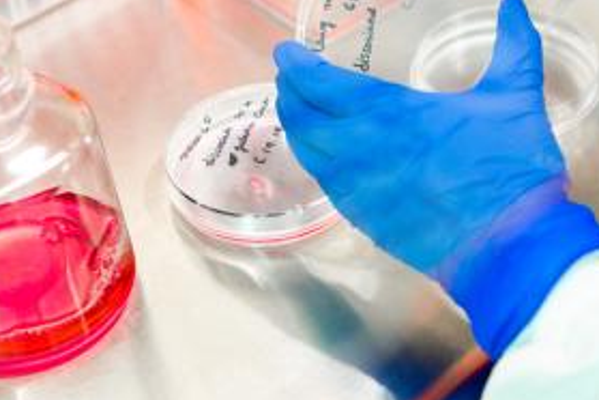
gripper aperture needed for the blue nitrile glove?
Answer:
approx. 104 mm
